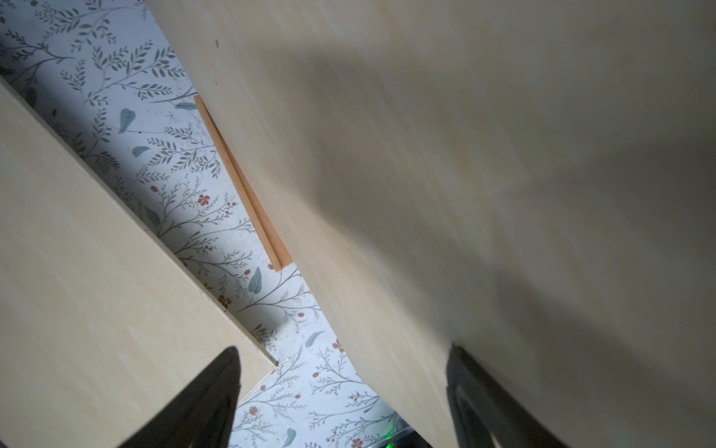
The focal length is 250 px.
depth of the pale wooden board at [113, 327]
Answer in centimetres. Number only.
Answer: 27.6
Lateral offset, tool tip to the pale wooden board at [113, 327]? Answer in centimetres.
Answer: left by 25.8
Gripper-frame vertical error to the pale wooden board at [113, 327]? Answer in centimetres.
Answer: down by 13.4
